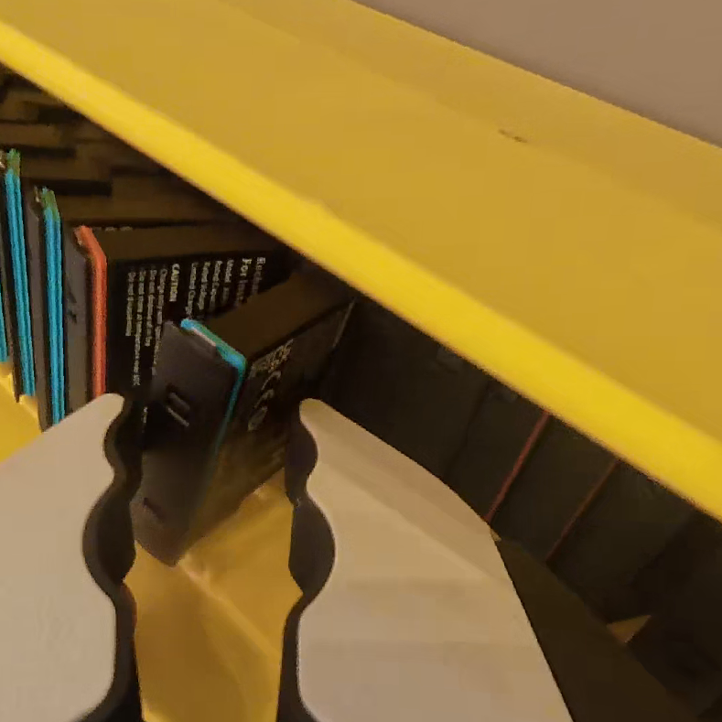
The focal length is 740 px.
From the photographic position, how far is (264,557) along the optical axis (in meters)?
0.150

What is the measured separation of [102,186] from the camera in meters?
0.142

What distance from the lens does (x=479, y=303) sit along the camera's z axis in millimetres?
54

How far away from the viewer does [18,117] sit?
0.151 m

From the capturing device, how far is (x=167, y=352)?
4.66 inches

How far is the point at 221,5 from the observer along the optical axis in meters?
0.127

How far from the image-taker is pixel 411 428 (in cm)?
14.6

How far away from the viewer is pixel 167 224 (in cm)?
14.0

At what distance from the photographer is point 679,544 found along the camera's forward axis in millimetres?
124
